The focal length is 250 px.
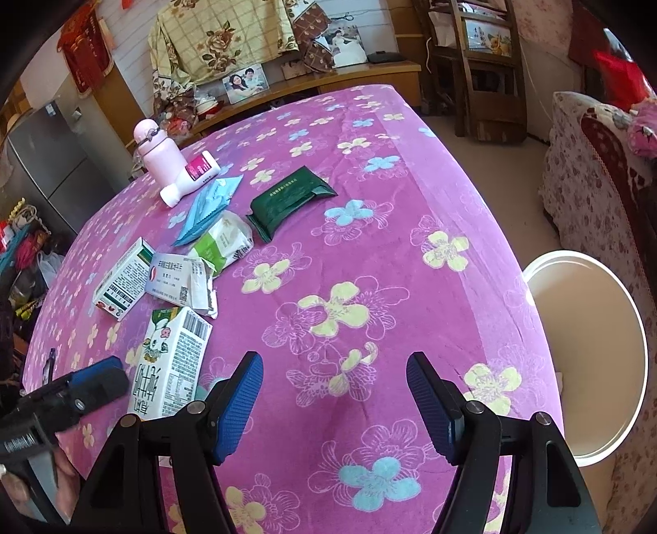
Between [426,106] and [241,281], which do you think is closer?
[241,281]

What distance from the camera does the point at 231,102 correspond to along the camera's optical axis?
3.626 ft

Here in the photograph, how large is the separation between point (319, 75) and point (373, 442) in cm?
157.0

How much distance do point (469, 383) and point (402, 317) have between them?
6.1 centimetres

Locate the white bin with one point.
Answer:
[591,362]

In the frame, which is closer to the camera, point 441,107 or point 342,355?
point 342,355

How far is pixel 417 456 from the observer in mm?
112

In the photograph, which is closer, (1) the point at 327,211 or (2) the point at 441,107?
(1) the point at 327,211

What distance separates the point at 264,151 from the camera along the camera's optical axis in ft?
1.229

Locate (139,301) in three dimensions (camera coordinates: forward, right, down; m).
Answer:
(0.252, -0.241, 0.011)

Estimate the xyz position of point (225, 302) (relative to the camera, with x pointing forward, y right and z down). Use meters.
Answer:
(0.208, -0.092, 0.009)

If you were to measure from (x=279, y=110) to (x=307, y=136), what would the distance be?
0.296m

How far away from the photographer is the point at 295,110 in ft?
1.614

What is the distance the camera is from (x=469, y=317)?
14.7 cm

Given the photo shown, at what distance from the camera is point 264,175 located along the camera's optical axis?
0.318 metres

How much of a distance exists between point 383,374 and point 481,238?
0.438 ft

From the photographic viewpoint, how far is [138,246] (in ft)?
0.733

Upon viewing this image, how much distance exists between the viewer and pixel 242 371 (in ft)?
0.320
